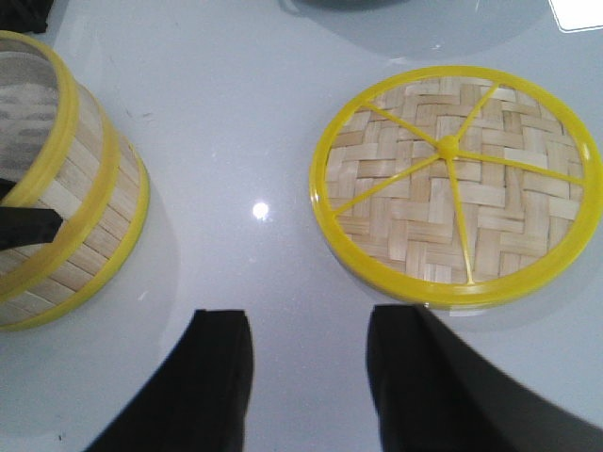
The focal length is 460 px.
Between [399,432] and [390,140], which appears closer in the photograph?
[399,432]

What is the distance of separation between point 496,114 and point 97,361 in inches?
14.64

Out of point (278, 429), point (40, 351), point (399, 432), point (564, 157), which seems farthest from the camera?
point (40, 351)

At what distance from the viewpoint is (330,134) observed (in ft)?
1.338

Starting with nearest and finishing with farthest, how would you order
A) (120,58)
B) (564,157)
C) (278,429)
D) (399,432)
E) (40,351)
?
1. (399,432)
2. (278,429)
3. (564,157)
4. (40,351)
5. (120,58)

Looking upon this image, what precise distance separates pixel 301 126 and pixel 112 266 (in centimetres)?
21.1

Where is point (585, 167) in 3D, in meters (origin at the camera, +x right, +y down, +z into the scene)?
(0.212, -0.035, 0.346)

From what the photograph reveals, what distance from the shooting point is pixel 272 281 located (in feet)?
1.230

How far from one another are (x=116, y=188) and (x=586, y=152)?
37.0 cm

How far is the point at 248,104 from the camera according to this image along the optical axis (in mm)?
470

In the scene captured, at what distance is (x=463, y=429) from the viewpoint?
0.072m

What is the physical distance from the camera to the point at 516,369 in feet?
1.025

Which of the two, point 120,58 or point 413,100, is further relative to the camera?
point 120,58

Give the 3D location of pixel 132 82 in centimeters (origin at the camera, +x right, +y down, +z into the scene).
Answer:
(-18.4, -14.7, 51.7)

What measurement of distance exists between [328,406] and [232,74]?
0.341 m

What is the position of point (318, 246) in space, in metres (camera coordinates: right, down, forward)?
(0.017, 0.026, 0.382)

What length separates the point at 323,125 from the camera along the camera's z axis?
44.0 centimetres

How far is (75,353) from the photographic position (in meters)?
0.378

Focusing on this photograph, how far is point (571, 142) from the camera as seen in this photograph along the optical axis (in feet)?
1.172

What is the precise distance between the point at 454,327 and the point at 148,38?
0.460 meters

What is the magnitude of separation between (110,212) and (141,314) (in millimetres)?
87

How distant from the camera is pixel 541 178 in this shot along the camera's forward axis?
340mm
